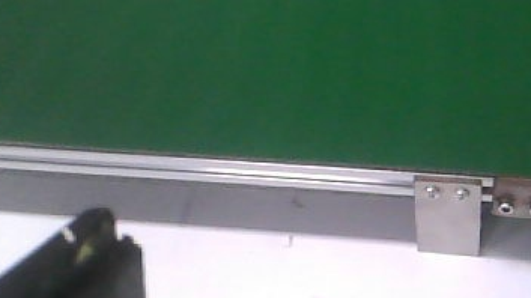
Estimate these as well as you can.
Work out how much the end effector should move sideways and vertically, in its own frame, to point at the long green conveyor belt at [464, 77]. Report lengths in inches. Right by 2.1 in / down by 3.3 in.
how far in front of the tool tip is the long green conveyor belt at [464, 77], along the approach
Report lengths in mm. Roughly 279 mm.
